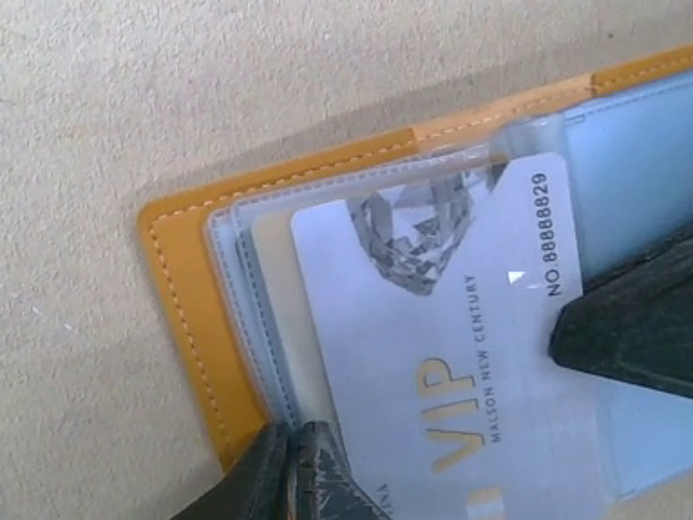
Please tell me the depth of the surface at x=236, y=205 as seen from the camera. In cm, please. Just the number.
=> 14.1
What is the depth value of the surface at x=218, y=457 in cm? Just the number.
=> 14.8
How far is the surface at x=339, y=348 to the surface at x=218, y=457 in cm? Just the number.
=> 3.5
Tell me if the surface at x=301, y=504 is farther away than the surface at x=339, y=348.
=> nope
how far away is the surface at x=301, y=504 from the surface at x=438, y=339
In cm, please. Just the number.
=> 6.2
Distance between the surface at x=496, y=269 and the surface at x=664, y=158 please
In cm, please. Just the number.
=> 4.6
